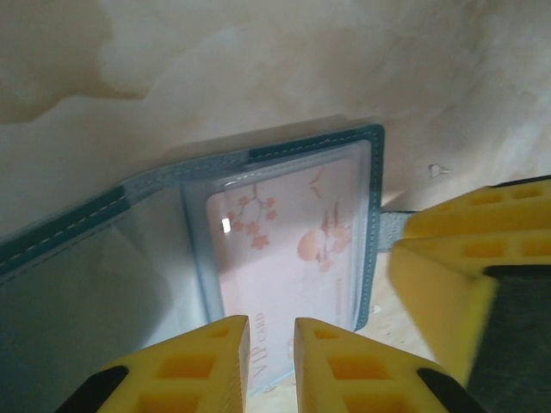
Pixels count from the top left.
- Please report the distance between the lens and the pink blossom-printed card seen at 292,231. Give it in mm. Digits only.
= 115
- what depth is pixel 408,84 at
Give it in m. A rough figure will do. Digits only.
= 0.13
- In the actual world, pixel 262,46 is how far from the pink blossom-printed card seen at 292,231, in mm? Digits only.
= 59
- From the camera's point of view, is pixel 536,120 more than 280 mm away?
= No
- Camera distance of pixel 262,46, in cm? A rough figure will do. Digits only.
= 10
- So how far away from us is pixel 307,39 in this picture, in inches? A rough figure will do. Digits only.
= 4
